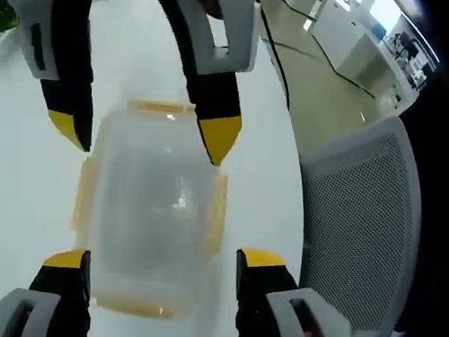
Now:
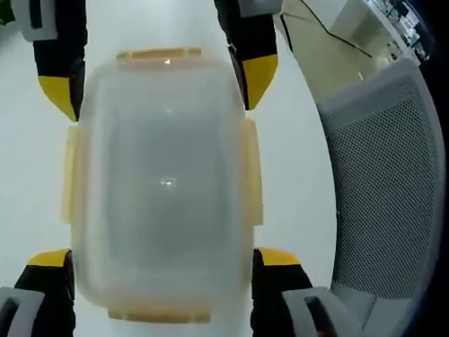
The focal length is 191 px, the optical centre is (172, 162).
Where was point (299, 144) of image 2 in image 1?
[275, 187]
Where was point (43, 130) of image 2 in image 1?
[58, 144]
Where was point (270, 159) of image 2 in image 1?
[247, 198]
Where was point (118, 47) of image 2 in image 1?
[132, 80]
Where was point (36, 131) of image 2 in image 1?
[51, 143]
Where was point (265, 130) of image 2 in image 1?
[246, 174]
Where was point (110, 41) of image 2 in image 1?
[126, 73]
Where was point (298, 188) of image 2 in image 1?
[268, 224]
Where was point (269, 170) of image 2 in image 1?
[244, 207]
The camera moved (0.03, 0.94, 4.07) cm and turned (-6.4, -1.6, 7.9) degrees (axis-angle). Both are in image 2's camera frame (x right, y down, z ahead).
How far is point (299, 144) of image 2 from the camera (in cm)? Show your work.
Match in image 1: (275, 187)
Lens distortion: too large to triangulate
Depth by eye ~ 17.5 cm
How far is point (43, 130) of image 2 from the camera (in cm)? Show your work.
Match in image 1: (58, 144)
Lens distortion: too large to triangulate
Depth by eye ~ 19.3 cm
